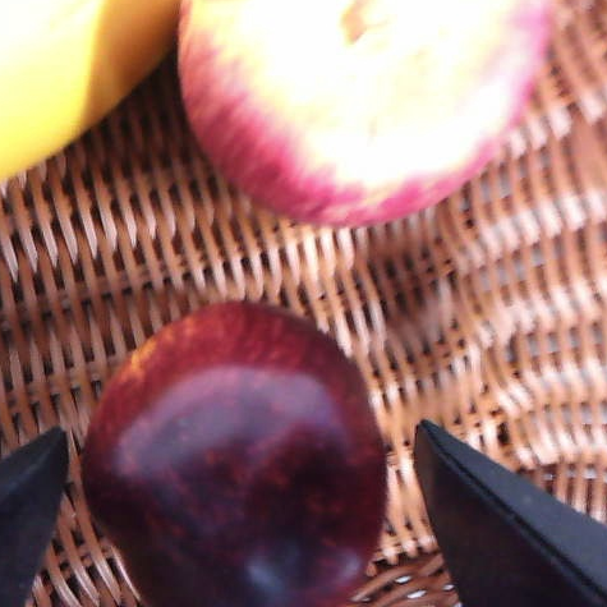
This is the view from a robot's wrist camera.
State whether the red-and-cream apple appears left or right of the gripper.
1: left
2: right
2
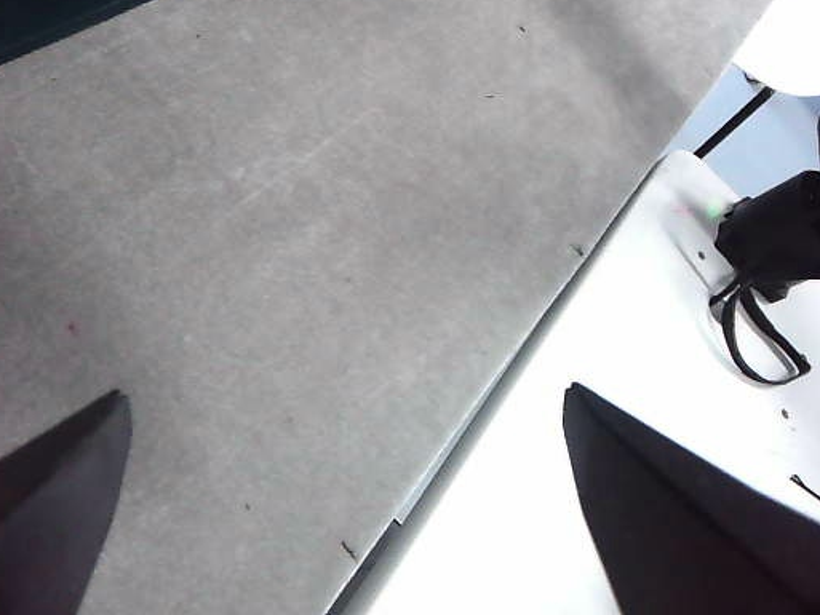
State whether the tray at <19, 0> appears left or right of the gripper.
1: left
2: right
1
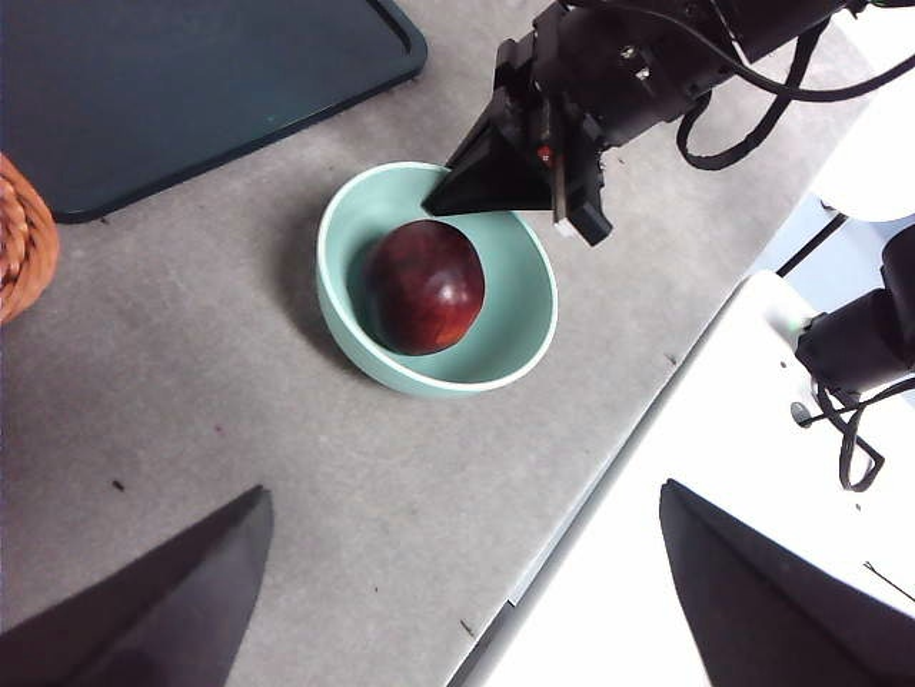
State whether the wicker basket at <19, 236> appears left or right of the gripper.
1: left
2: right
1
